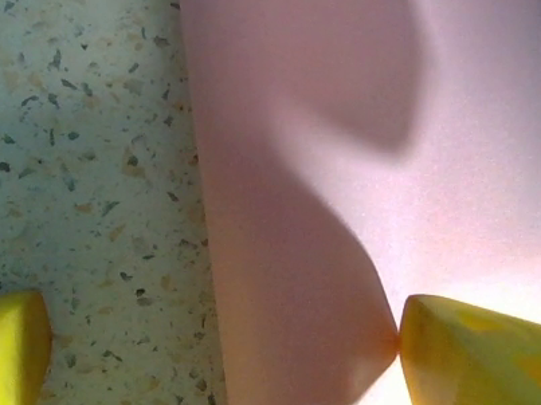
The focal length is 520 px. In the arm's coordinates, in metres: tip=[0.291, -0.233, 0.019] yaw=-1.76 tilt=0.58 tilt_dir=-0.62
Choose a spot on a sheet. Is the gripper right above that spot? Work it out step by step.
Sheet: pixel (376, 118)
Where the gripper would land: (216, 315)
Offset right in the image ≈ 0.031 m
Offset up in the image ≈ 0.037 m
Image right, in the arm's axes = (cos(yaw), sin(yaw)) = (cos(-1.76), sin(-1.76)) = (-0.188, -0.982)
Image up, in the arm's axes = (-sin(yaw), cos(yaw)) = (0.982, -0.188)
Move = offset right * image right + offset up * image up = 0.031 * (-0.188, -0.982) + 0.037 * (0.982, -0.188) = (0.031, -0.037) m
Goal = tip + move = (0.291, -0.233) + (0.031, -0.037) = (0.322, -0.270) m
Length of the move = sqrt(0.031^2 + (-0.037)^2) = 0.048 m
Lined up (within 0.02 m)? 0.048 >= 0.02, so no
